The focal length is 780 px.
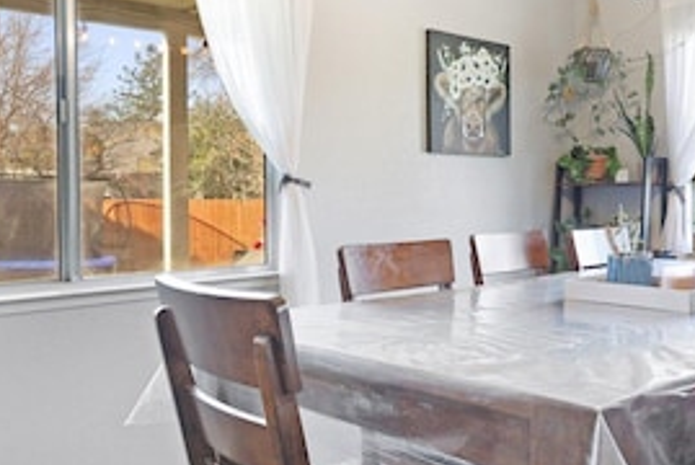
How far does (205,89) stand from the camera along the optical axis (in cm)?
301

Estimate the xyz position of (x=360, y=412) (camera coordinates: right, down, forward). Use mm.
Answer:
(32, 321, 1425)

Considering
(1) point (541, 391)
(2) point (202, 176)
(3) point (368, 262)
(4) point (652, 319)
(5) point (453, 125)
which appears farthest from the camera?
(5) point (453, 125)

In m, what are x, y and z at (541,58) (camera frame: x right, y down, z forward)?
(1.06, -0.95, 4.11)

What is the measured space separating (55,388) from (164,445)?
0.44 metres

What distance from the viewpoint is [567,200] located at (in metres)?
4.24

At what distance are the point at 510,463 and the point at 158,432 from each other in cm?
193

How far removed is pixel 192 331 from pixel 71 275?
1588 millimetres

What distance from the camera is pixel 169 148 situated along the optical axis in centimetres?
293

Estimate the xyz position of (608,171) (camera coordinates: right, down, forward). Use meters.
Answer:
(1.37, -0.32, 3.92)

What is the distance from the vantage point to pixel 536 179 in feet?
13.6

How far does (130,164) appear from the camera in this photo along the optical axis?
2856 millimetres

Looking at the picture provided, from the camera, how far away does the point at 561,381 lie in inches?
47.0

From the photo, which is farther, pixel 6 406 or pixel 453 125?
pixel 453 125

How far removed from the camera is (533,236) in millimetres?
2685

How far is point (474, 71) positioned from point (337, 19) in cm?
83

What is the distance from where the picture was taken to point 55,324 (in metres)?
2.62

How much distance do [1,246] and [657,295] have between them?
6.50ft

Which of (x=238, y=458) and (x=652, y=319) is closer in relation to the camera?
(x=238, y=458)

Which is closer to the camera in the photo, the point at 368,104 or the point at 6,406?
the point at 6,406

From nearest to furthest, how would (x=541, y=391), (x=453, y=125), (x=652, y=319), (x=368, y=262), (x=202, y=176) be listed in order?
(x=541, y=391) → (x=652, y=319) → (x=368, y=262) → (x=202, y=176) → (x=453, y=125)

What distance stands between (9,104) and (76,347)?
0.79 metres

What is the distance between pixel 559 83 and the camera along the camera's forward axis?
412cm
